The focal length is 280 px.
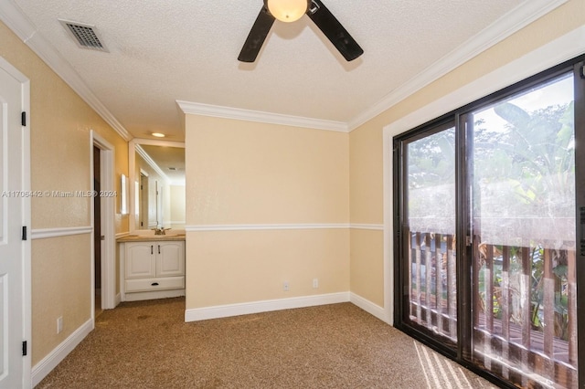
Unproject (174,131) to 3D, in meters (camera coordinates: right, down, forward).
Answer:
(-1.80, -0.95, 4.26)

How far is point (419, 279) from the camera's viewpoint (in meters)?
2.80

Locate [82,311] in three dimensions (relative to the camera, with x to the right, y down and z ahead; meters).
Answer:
(-2.04, 1.14, 2.74)

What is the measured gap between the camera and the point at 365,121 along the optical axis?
3561 mm

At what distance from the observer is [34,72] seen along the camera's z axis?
6.71ft

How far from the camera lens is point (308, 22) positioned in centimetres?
189

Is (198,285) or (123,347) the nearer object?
(123,347)

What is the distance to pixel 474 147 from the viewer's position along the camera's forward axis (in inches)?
86.4

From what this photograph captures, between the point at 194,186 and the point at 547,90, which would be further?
the point at 194,186

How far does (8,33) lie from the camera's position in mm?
1791

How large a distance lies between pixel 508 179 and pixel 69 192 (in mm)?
3548

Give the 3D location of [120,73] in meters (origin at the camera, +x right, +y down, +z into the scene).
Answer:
(-1.53, -1.08, 2.50)

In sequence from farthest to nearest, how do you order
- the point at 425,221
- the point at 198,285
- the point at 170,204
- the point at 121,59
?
the point at 170,204, the point at 198,285, the point at 425,221, the point at 121,59

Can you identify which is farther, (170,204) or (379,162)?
(170,204)

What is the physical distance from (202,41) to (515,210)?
250 cm

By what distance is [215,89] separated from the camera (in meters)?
2.85

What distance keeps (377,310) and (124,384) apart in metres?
2.49

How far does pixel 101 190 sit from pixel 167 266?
4.40ft

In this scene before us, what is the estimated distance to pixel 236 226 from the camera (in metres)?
3.41

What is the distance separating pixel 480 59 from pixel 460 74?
18 centimetres

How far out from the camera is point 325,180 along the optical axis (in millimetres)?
3852

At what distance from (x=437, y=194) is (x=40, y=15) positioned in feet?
10.6

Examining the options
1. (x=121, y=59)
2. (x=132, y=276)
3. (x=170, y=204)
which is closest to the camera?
(x=121, y=59)
